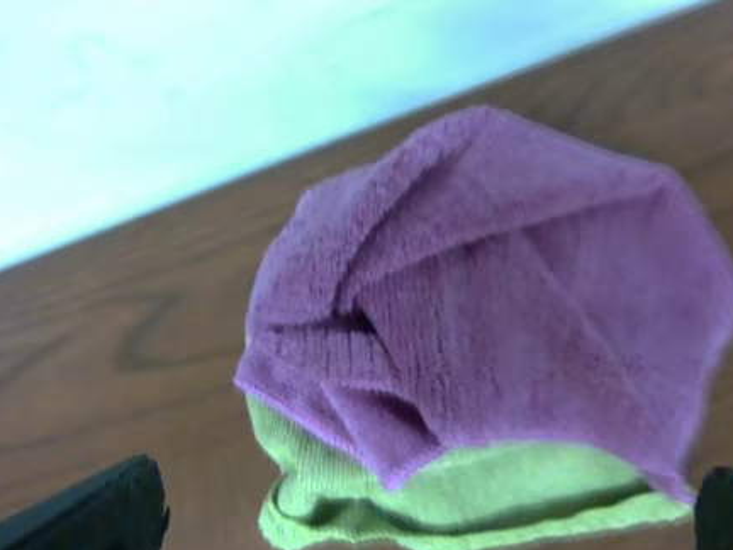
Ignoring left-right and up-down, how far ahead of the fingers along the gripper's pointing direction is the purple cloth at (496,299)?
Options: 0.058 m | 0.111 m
0.111 m
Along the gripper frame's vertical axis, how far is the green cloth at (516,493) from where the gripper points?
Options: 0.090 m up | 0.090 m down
0.090 m down
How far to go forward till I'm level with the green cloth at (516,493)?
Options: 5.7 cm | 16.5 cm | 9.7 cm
9.7 cm
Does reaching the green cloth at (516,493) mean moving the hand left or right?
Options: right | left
right
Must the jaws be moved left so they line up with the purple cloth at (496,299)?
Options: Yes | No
No
